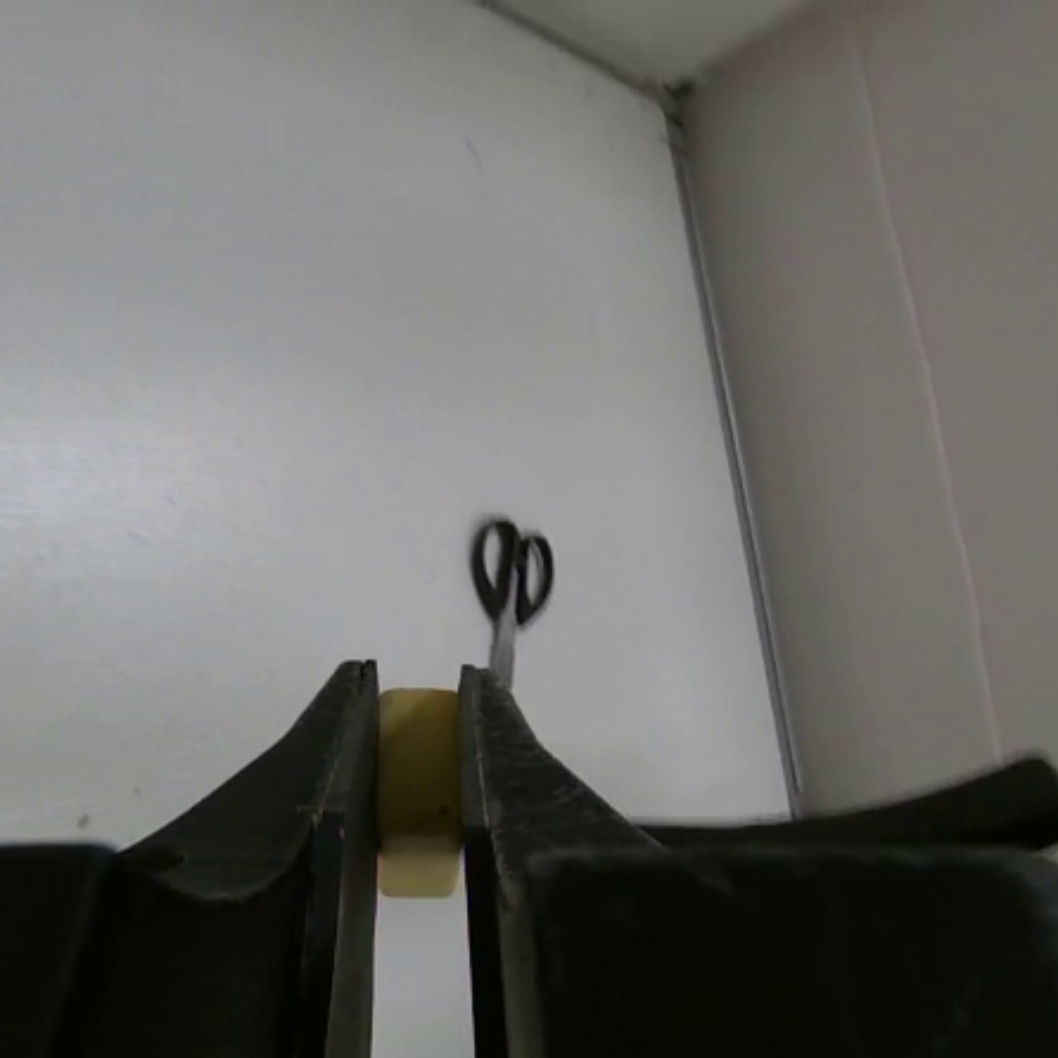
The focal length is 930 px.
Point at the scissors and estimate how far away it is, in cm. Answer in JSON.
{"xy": [523, 568], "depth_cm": 57.1}
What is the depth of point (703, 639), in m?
0.71
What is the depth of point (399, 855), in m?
0.12
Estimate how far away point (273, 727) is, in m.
0.44
